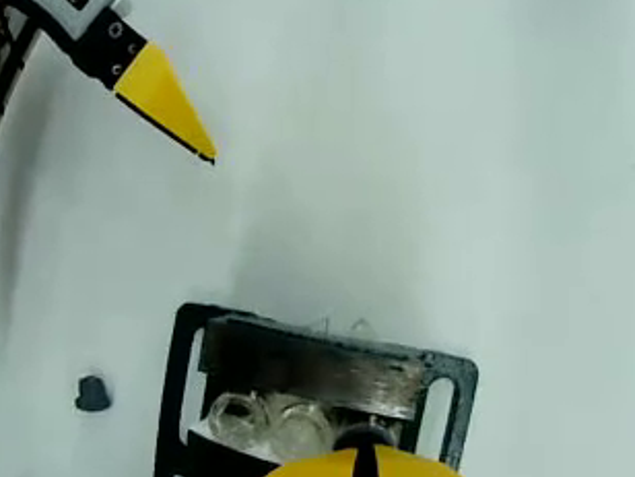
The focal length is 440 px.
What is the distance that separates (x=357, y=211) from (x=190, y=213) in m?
0.081

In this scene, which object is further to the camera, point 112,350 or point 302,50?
point 302,50

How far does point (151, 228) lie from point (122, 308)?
4.3 cm

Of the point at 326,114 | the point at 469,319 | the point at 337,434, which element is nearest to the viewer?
the point at 337,434

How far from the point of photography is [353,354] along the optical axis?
0.477 feet

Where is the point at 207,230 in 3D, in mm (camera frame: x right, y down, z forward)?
(-53, -4, 204)

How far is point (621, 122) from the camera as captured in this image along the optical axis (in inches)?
7.56

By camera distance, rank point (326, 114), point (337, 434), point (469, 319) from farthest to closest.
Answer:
point (326, 114)
point (469, 319)
point (337, 434)

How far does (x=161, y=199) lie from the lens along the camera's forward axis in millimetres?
210

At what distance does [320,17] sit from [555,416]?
0.239m

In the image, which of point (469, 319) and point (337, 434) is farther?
point (469, 319)

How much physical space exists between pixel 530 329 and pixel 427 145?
99 mm

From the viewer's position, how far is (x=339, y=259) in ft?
0.639

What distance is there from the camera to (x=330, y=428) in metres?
0.136

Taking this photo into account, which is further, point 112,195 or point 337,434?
point 112,195

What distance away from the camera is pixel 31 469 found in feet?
0.627

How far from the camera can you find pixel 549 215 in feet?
0.616

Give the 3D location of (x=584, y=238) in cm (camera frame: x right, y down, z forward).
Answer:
(12.8, 0.0, 18.4)

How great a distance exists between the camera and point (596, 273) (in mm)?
180

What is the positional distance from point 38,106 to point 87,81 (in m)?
0.042

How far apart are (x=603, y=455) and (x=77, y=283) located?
28.3 cm

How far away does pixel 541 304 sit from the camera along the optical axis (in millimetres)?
180

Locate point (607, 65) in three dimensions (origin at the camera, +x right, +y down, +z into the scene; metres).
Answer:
(0.166, -0.102, 0.199)
